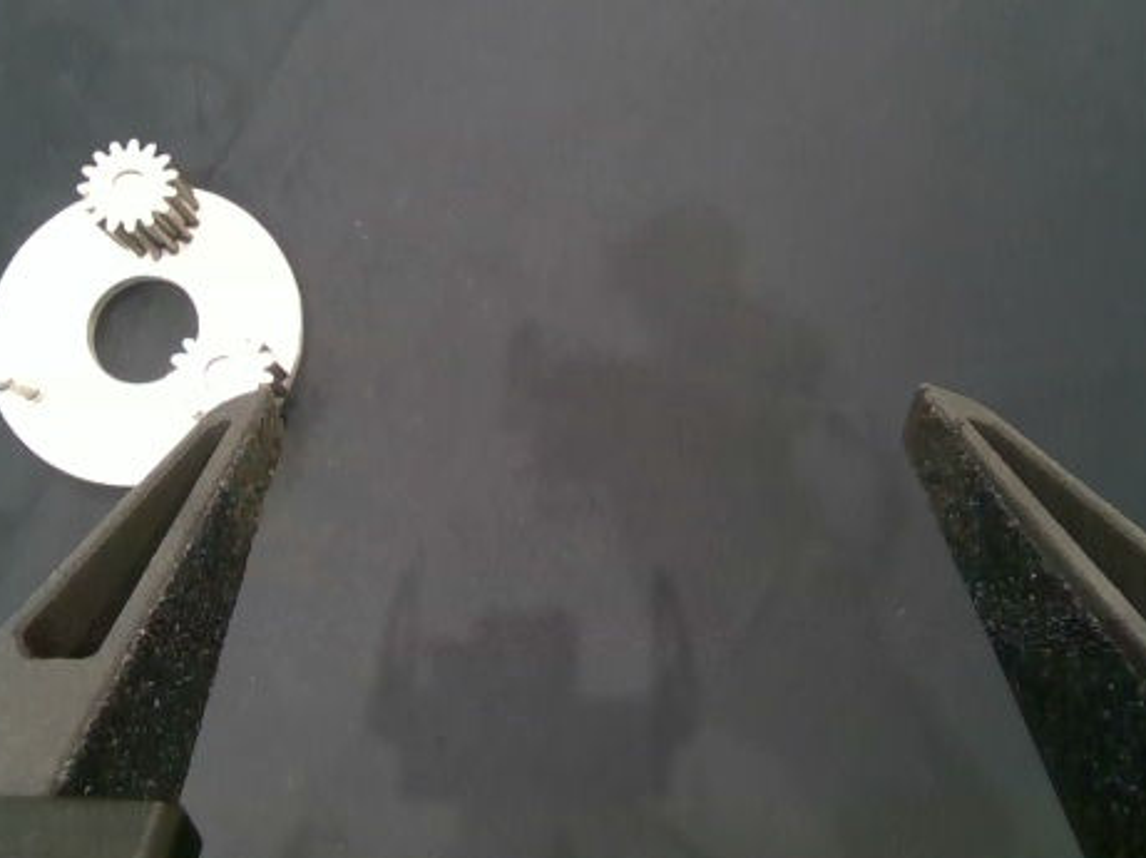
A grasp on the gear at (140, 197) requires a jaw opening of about 39 millimeters.
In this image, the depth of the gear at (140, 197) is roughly 337 millimeters.
